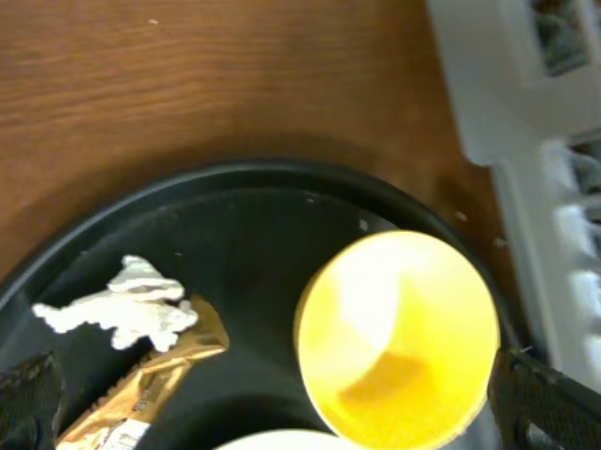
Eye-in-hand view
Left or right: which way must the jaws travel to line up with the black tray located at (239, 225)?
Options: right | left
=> left
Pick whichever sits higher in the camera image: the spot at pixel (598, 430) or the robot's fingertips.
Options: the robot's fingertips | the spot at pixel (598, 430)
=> the robot's fingertips
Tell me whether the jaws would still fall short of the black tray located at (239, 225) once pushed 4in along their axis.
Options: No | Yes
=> Yes
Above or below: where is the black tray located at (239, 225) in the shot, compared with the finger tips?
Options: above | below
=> above
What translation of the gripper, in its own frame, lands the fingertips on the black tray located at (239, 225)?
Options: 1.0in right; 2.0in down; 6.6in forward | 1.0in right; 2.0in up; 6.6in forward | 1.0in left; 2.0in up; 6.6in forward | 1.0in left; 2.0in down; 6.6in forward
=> 1.0in left; 2.0in down; 6.6in forward
